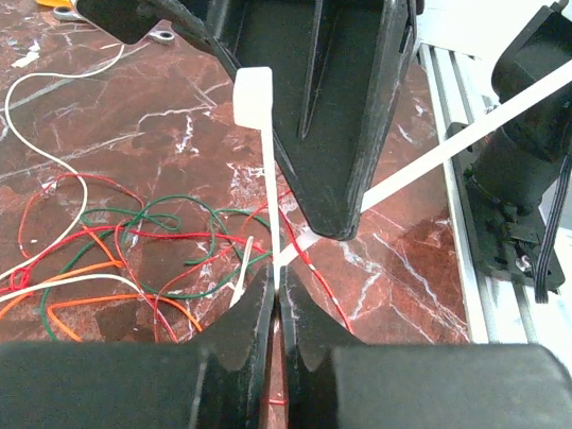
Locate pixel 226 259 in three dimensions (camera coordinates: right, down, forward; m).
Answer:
(-0.041, 0.031, 0.284)

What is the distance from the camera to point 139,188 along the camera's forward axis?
31.2cm

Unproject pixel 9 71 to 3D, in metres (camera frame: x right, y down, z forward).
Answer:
(-0.257, -0.133, 0.380)

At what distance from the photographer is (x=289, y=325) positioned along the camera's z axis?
0.297 feet

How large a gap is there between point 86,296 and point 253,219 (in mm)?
126

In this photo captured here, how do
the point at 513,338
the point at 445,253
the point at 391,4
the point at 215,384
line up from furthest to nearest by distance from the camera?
the point at 445,253 > the point at 513,338 > the point at 391,4 > the point at 215,384

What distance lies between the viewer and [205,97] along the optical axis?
1.344ft

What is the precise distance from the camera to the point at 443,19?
1.877ft

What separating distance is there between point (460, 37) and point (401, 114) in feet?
0.733

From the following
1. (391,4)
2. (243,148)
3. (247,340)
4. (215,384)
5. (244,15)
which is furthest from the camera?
(243,148)

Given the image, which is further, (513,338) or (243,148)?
(243,148)

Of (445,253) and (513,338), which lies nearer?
(513,338)

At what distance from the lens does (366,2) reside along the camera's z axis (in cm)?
12.8

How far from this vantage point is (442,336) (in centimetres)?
27.4

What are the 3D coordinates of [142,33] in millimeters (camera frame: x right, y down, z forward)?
(-74, -93, 212)

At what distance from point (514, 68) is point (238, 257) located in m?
0.235

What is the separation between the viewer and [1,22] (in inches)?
17.06

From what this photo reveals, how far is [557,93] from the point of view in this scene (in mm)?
267

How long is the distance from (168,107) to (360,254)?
0.733 feet

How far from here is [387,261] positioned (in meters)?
0.309

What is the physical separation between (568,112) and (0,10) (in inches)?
21.64

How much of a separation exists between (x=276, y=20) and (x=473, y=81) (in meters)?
0.480

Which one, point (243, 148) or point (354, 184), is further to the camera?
point (243, 148)
